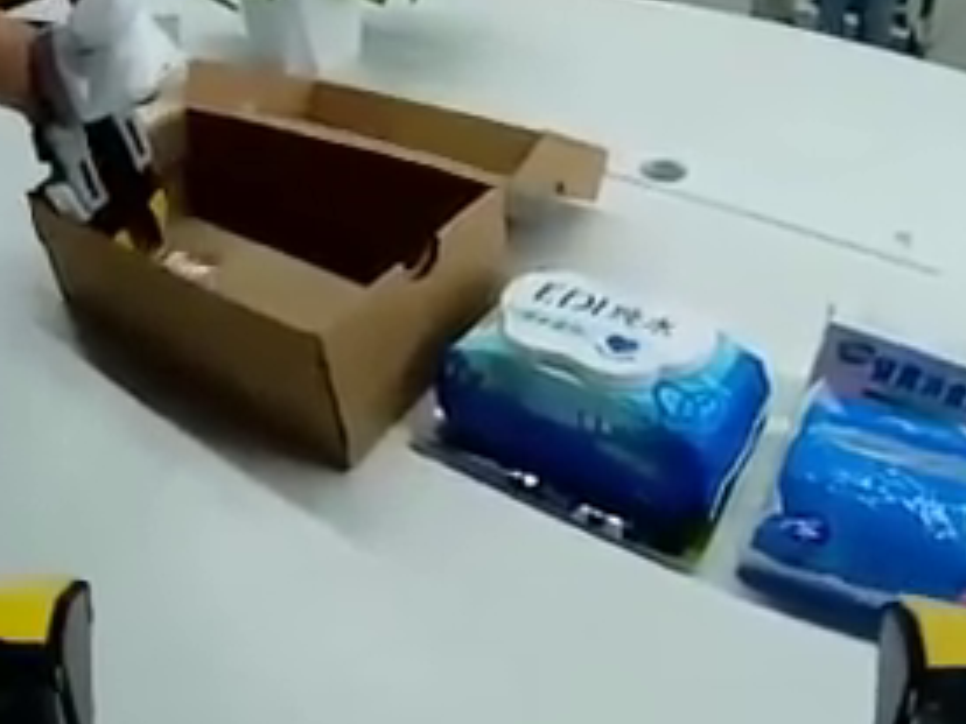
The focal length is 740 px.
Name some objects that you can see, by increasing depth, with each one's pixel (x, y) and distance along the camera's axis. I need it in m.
1. blue tissue pack: [645, 414], 0.306 m
2. brown cardboard box: [344, 236], 0.497 m

